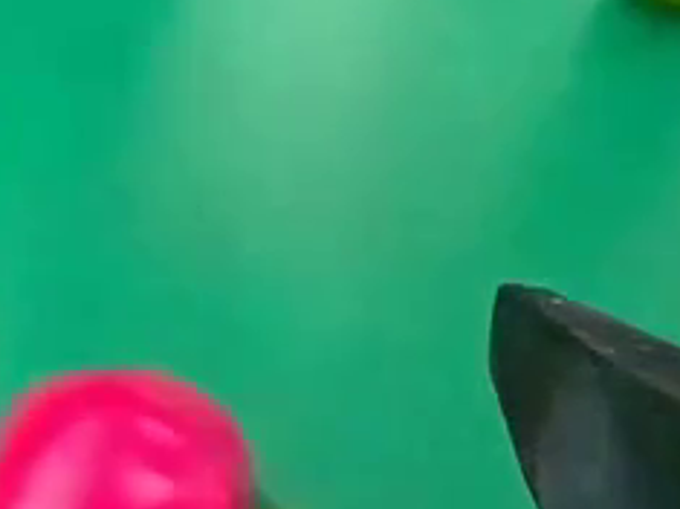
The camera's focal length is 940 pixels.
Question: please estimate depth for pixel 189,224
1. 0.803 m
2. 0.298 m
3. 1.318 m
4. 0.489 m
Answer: 2.

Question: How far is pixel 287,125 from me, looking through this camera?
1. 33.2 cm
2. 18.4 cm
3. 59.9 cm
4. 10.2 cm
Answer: 1.

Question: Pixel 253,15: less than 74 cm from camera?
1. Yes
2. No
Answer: 1.

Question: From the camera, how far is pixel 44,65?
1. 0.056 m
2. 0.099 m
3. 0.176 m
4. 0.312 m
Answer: 4.

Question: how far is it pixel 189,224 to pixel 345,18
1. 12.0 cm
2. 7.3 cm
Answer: 1.

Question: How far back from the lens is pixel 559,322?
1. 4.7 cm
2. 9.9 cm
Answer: 2.

